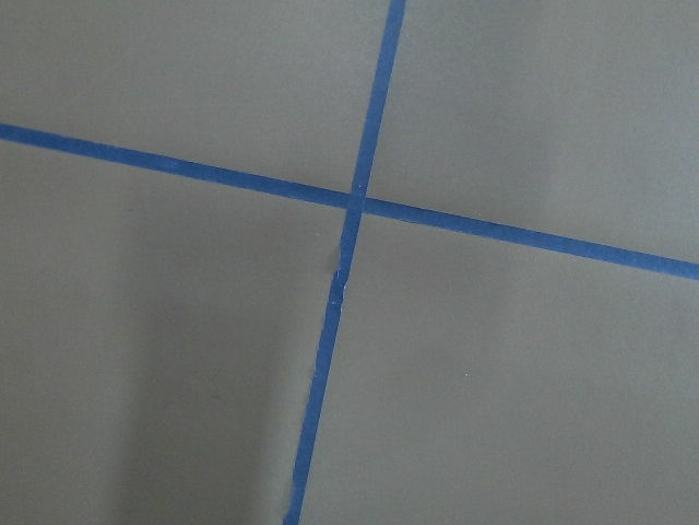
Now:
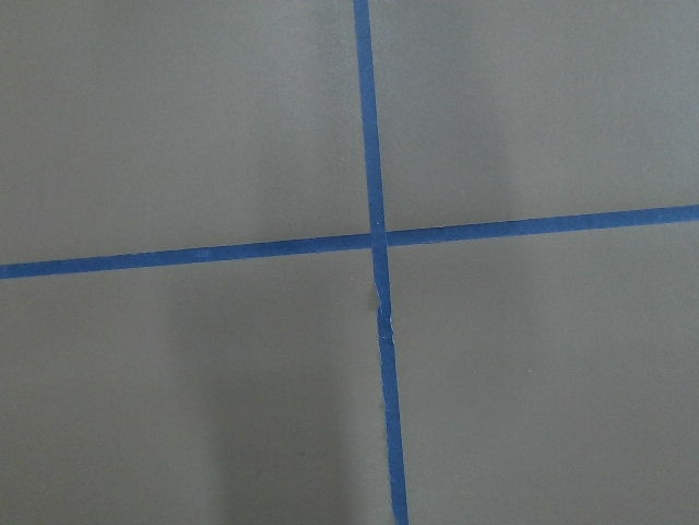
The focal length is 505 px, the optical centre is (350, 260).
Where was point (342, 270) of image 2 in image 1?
[310, 223]
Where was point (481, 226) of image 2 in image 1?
[461, 220]
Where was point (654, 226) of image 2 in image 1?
[626, 268]
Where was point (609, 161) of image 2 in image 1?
[604, 192]
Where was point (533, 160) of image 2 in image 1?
[532, 168]
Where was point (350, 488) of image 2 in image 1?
[255, 443]
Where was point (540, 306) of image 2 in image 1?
[494, 315]
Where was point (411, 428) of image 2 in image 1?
[334, 399]
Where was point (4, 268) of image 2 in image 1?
out of view
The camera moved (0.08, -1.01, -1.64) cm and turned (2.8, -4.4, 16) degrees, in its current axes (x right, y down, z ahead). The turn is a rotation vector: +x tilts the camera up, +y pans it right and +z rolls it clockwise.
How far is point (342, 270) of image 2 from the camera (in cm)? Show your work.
In image 1: (310, 223)
Lens distortion: small
Corrected for the turn = (310, 223) rotated by (-2.8, 4.4, -16) degrees = (343, 255)
Shift in y = 255 − 270 = -15 px
Pixels from centre = 255 − 260 = -5 px
Depth = (focal length × move down − pixels from centre × move ahead) ÷ shift = (505 × (-1.01) − (-5) × (-1.64)) ÷ (-15) = (-510.05 − 8.2) ÷ (-15) = -518.25 ÷ (-15) = 34.5 cm
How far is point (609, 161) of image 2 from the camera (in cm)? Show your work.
In image 1: (604, 192)
Lens distortion: small
Corrected for the turn = (604, 192) rotated by (-2.8, 4.4, -16) degrees = (625, 140)
Shift in y = 140 − 161 = -21 px
Pixels from centre = 140 − 260 = -120 px
Depth = (focal length × move down − pixels from centre × move ahead) ÷ shift = (505 × (-1.01) − (-120) × (-1.64)) ÷ (-21) = (-510.05 − 196.8) ÷ (-21) = -706.85 ÷ (-21) = 33.7 cm
